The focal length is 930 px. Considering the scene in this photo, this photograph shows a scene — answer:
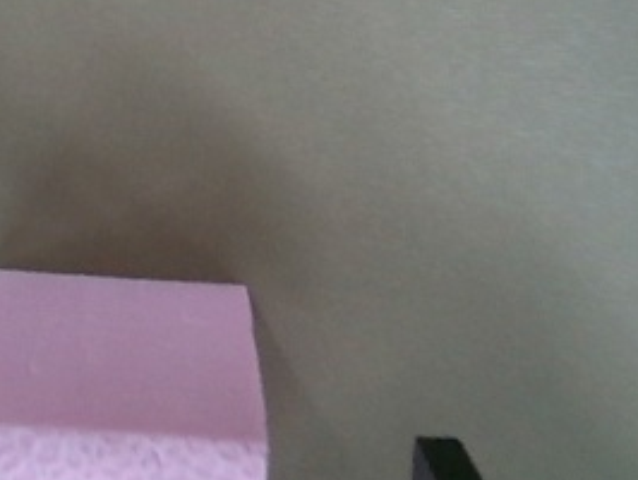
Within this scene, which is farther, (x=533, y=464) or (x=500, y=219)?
(x=533, y=464)

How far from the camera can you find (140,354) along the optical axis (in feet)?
0.57

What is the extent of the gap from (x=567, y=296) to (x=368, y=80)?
0.227ft

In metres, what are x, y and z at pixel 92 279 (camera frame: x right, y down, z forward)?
(-0.050, 0.009, 0.204)

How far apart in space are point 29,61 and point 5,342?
0.195ft

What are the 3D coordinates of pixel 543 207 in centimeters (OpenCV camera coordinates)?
(4.9, -0.8, 21.5)

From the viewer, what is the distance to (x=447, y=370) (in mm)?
226

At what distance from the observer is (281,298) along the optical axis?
21.5cm

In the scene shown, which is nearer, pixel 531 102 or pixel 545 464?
pixel 531 102

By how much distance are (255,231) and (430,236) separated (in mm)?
39

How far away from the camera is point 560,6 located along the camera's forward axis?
0.651ft

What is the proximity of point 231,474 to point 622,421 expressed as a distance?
12.0 centimetres

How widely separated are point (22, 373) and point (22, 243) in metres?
0.05

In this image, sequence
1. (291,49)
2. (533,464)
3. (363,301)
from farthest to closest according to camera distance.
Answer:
(533,464), (363,301), (291,49)

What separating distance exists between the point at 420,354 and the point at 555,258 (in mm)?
37

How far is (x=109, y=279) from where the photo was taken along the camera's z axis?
20.6cm

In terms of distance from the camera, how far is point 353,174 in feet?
0.68

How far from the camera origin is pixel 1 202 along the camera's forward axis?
0.653 feet

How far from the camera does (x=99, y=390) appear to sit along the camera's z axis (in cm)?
16.0

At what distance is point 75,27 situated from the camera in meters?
0.19

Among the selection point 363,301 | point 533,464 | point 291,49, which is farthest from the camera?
point 533,464

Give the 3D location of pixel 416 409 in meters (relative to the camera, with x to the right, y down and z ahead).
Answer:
(0.022, 0.039, 0.229)
